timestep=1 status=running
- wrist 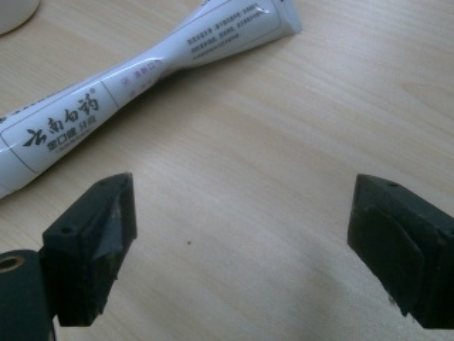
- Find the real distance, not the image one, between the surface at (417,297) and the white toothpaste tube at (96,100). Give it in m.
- 0.126 m
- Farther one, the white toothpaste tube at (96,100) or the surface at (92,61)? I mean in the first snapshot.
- the surface at (92,61)
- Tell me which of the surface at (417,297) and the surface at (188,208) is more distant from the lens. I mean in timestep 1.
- the surface at (188,208)
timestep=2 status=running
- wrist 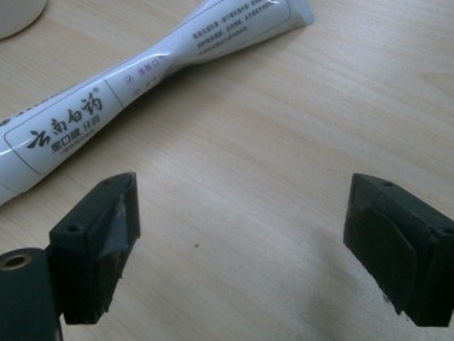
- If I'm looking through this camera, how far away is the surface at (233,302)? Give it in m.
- 0.114 m
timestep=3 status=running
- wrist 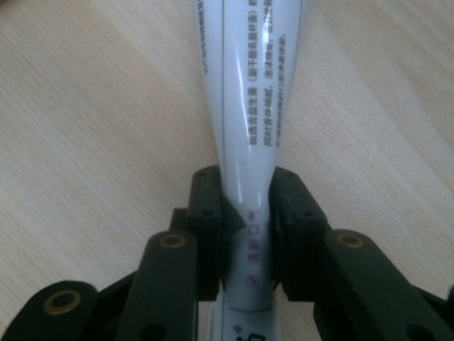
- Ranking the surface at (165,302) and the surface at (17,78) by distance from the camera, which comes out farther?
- the surface at (17,78)
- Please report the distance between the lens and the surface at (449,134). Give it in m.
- 0.117 m
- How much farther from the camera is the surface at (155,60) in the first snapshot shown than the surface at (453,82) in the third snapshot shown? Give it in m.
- 0.021 m
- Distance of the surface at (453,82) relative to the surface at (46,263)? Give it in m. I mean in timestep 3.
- 0.174 m
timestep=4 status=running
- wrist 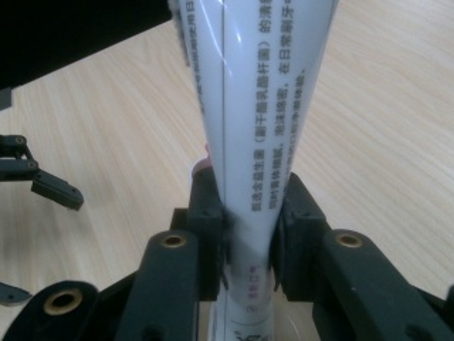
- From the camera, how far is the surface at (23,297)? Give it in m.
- 0.190 m
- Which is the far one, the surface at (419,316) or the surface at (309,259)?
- the surface at (309,259)
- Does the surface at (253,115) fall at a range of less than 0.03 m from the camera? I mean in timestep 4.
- no
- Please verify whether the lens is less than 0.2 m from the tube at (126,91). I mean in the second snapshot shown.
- yes
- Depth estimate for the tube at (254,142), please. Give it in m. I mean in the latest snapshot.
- 0.067 m
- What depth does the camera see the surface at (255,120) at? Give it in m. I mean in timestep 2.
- 0.152 m
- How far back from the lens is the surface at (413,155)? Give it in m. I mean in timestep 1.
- 0.150 m
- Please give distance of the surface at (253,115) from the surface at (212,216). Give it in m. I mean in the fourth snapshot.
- 0.026 m
